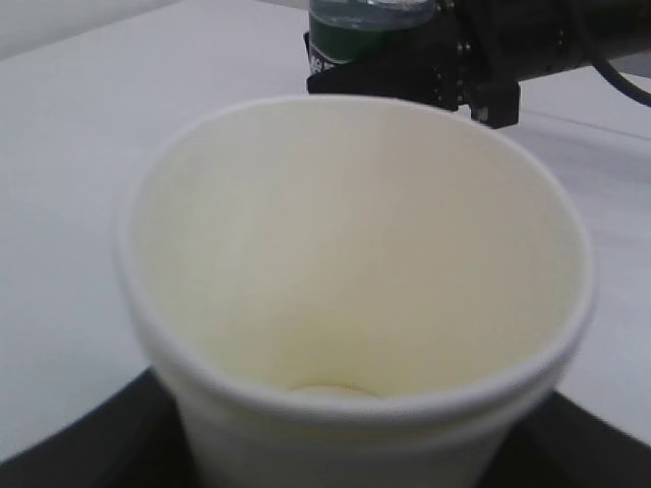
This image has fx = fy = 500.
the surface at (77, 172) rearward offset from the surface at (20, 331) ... 9.2 cm
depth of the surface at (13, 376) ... 17.4 cm
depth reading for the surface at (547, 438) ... 7.1 cm
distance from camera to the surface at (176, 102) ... 36.9 cm
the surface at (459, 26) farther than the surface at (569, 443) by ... 16.5 cm
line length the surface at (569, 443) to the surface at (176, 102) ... 35.3 cm
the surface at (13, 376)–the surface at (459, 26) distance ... 23.1 cm
